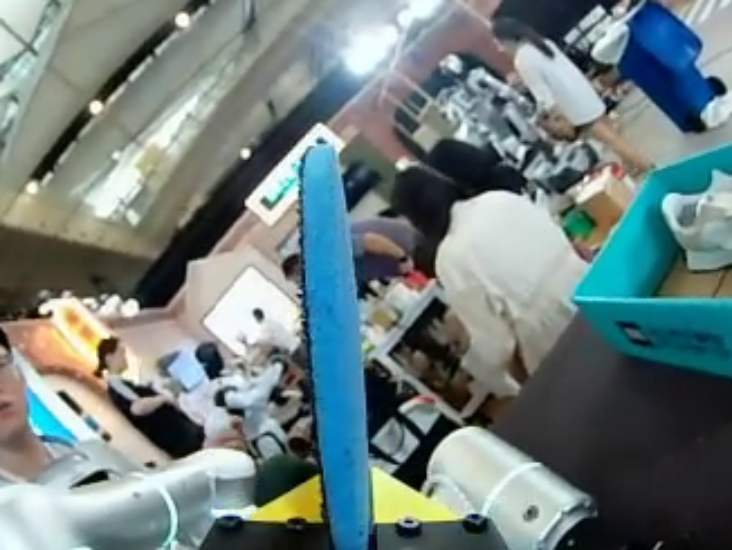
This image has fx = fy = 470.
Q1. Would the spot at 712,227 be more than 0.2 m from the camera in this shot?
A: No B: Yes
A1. B: Yes

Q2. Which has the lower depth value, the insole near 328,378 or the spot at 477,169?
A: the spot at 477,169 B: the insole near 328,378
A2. B: the insole near 328,378

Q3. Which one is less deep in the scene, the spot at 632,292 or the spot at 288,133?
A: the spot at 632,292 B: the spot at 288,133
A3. A: the spot at 632,292

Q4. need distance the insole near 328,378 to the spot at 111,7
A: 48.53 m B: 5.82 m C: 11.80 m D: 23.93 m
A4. B: 5.82 m

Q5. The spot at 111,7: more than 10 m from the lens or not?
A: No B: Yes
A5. A: No

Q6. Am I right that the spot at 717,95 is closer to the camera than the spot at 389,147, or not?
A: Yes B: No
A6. A: Yes

